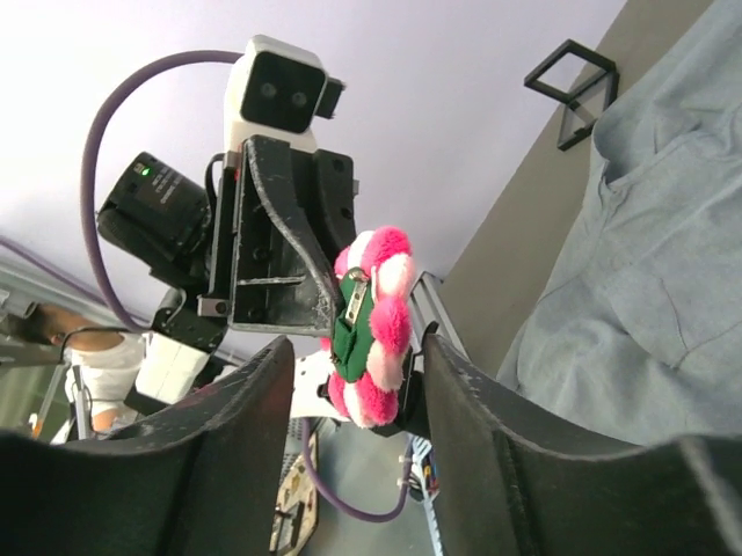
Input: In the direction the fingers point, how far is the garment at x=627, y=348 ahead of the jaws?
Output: 85 millimetres
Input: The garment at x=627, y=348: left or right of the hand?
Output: right
